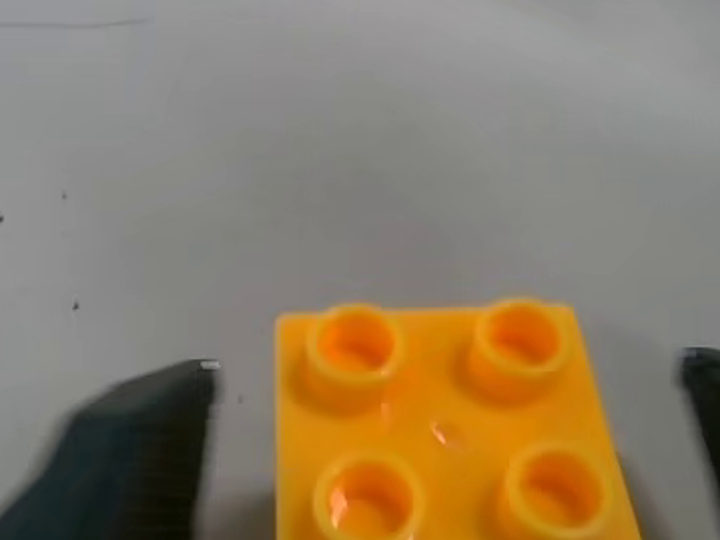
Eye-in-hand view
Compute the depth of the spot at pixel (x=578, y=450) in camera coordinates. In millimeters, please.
77
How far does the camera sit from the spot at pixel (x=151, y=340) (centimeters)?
12.7
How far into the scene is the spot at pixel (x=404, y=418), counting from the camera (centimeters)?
8.4
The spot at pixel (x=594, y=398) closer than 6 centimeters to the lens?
no
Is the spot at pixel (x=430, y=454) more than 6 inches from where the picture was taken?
no
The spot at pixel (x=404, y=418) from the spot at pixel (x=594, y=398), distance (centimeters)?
2.1
